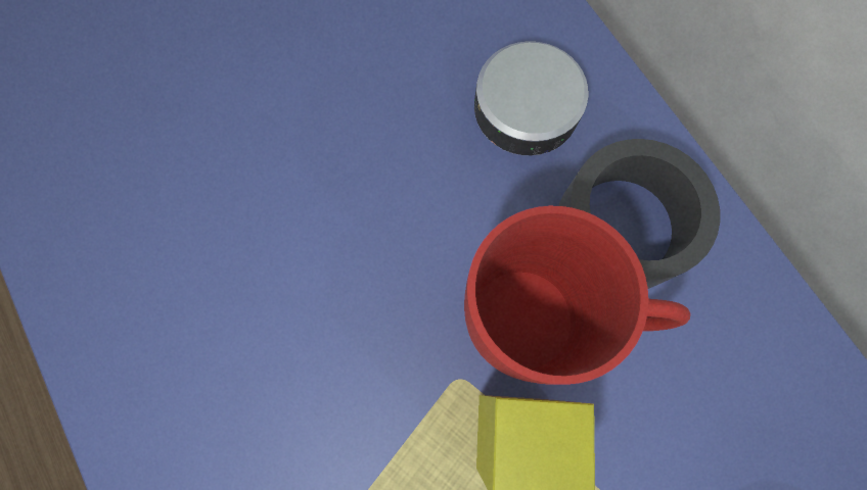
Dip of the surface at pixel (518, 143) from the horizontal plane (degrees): 89 degrees
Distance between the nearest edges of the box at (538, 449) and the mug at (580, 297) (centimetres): 0.8cm
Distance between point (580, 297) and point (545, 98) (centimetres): 15.1cm
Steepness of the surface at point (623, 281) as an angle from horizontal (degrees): 89 degrees
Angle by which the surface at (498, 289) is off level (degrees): 0 degrees
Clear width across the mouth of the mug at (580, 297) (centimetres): 8.6cm
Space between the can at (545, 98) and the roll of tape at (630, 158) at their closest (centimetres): 2.8cm
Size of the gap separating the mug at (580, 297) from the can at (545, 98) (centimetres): 8.6cm
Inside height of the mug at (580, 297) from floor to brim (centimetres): 11.9cm
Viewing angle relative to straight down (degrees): 15 degrees
